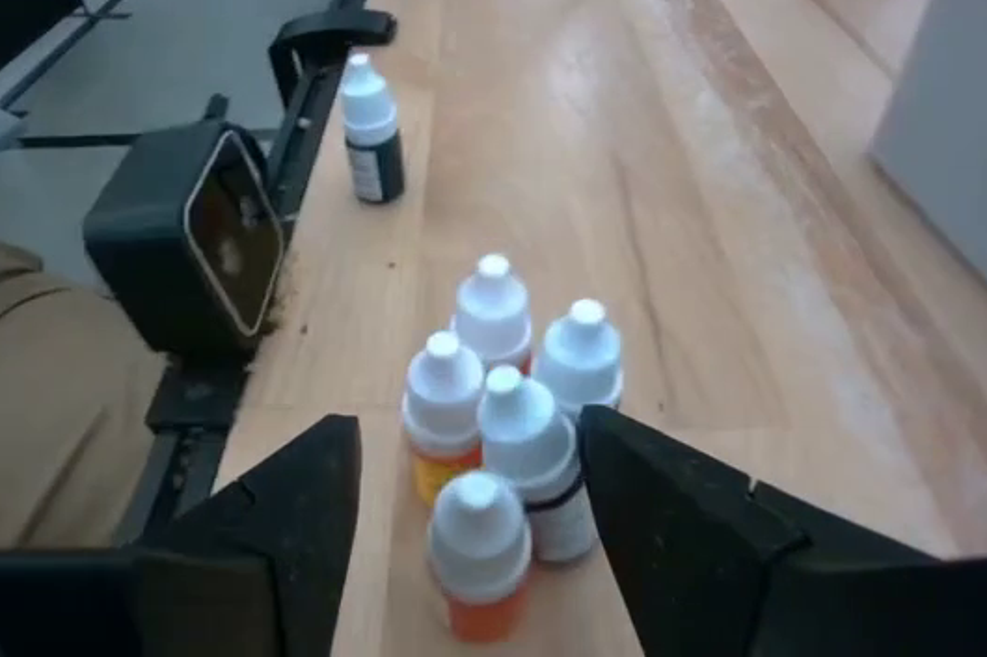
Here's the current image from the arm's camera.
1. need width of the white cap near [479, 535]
1.7 centimetres.
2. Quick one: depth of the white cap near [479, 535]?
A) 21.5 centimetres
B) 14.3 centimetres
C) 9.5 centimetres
C)
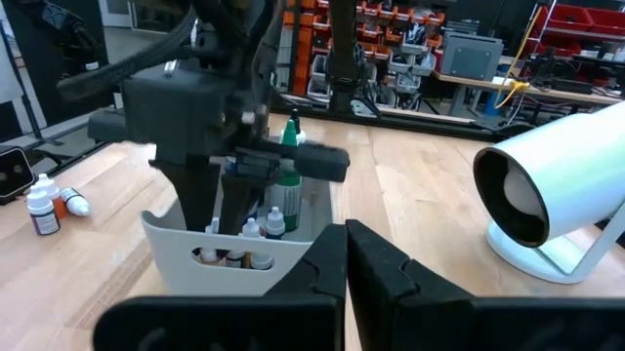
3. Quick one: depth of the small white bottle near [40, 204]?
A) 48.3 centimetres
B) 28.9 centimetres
B)
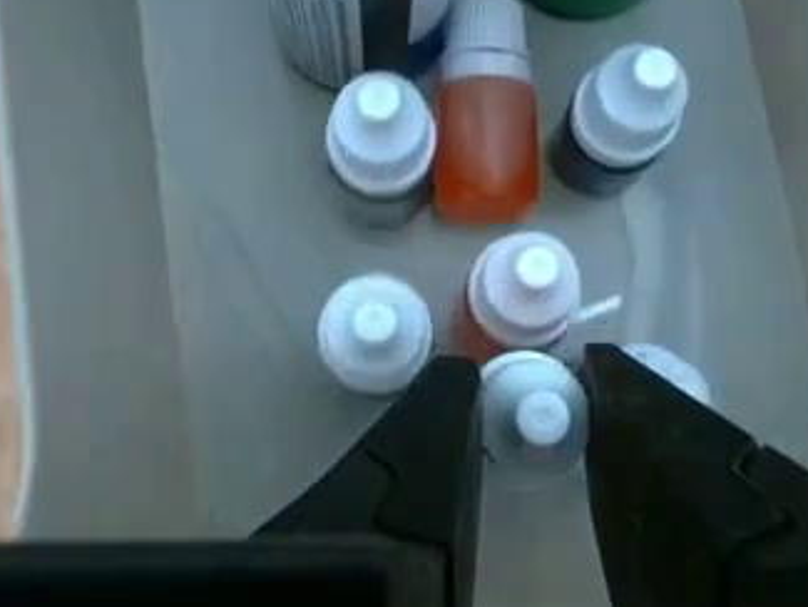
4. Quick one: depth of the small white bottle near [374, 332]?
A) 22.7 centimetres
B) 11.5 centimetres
B)
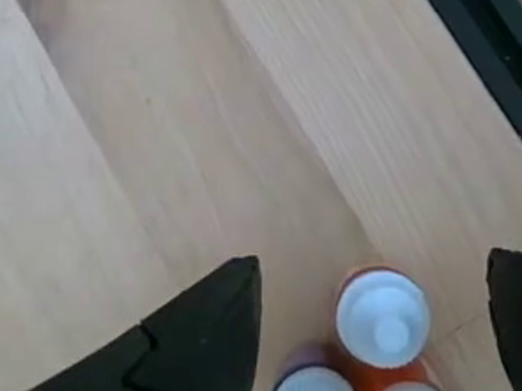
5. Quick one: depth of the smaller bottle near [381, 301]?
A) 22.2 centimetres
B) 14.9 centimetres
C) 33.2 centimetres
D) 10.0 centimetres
D)
